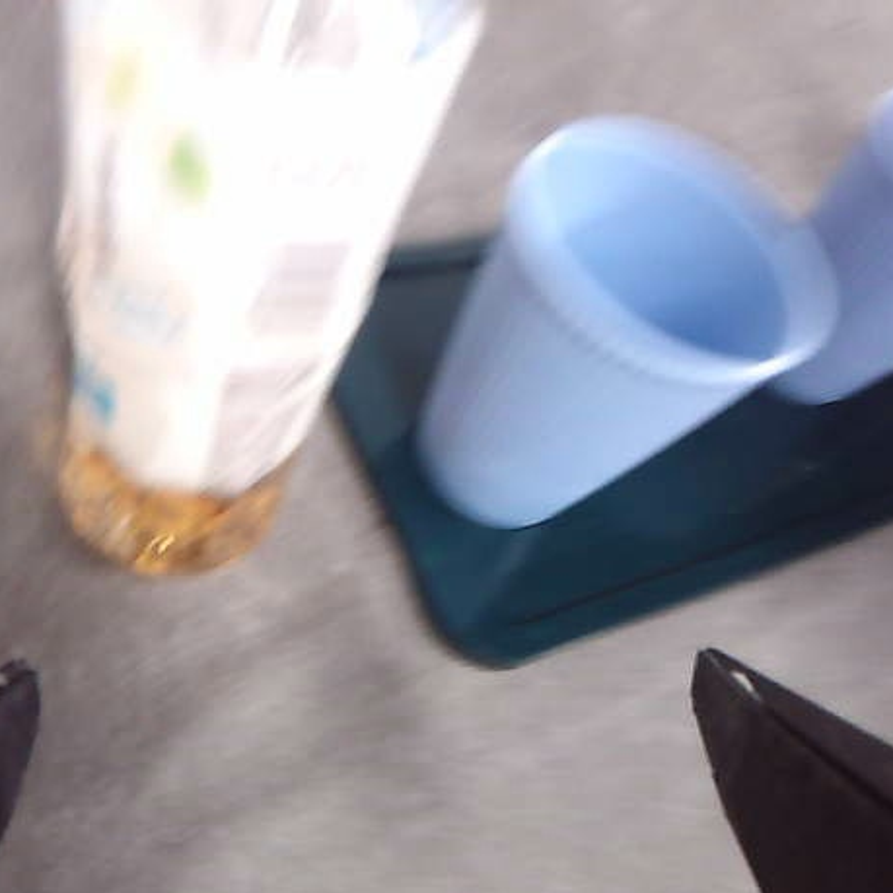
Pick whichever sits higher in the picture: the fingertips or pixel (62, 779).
the fingertips
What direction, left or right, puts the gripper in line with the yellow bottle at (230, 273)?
left
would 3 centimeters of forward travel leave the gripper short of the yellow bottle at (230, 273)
yes
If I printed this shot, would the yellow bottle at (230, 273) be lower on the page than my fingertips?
no
